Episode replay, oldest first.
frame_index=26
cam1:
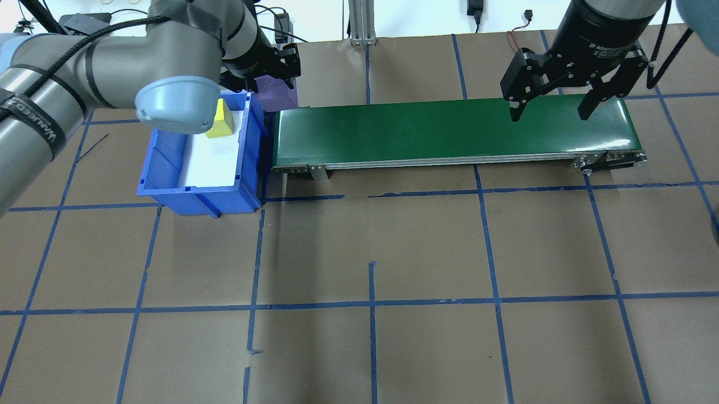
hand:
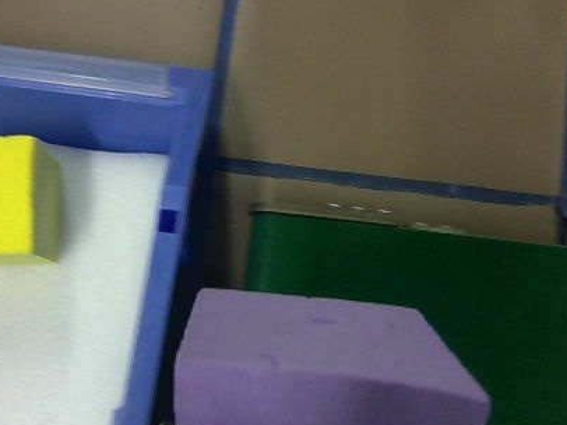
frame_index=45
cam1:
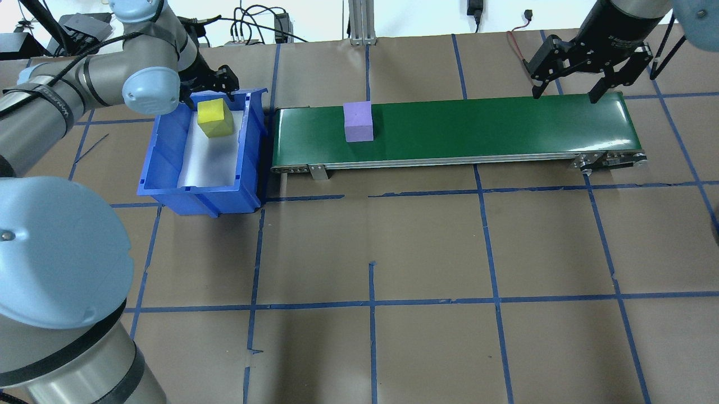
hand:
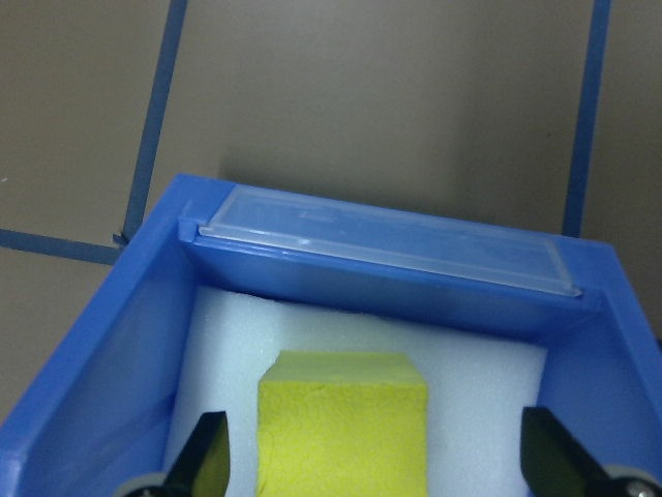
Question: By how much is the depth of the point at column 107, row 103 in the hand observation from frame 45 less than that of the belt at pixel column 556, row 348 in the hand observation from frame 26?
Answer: 77 mm

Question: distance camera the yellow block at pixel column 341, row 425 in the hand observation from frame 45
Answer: 164 mm

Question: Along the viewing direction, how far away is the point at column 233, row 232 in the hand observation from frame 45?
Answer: 197 mm

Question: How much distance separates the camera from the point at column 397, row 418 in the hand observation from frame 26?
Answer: 138 mm

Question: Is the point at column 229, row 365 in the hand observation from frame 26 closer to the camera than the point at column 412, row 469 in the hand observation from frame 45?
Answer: Yes

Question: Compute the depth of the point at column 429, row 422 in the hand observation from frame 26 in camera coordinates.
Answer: 136 mm

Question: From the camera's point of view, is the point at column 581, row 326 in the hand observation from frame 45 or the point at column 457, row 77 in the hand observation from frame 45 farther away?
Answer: The point at column 457, row 77 in the hand observation from frame 45

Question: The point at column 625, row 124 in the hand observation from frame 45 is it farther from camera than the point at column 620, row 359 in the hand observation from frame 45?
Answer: Yes

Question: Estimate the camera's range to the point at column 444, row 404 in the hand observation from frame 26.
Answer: 135 mm

